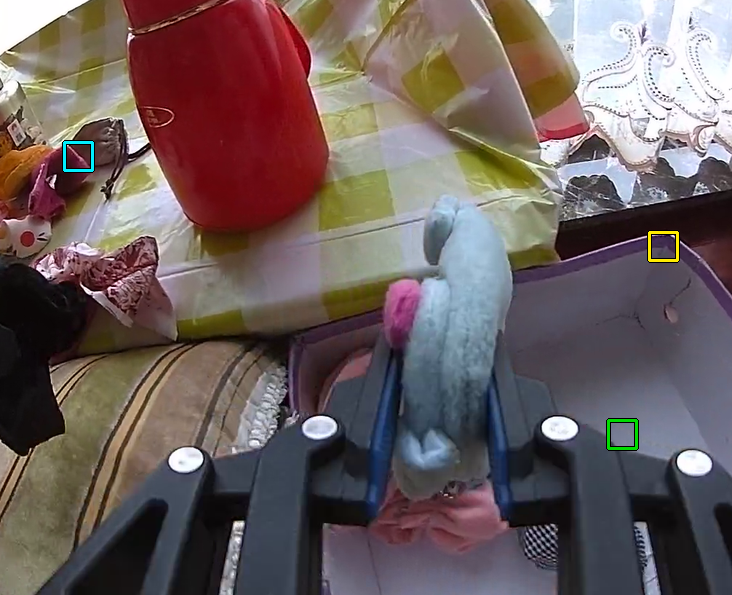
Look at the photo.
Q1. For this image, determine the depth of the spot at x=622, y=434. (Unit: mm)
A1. The picture puts the spot at x=622, y=434 at a depth of 319 mm.

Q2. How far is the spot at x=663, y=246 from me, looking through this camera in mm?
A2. The estimated depth of the spot at x=663, y=246 from the camera is 288 mm.

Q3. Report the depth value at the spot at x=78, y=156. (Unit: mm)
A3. The spot at x=78, y=156 sits 420 mm from the camera.

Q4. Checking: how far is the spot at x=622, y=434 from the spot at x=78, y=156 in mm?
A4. Straight-line distance, the spot at x=622, y=434 to the spot at x=78, y=156: 615 mm.

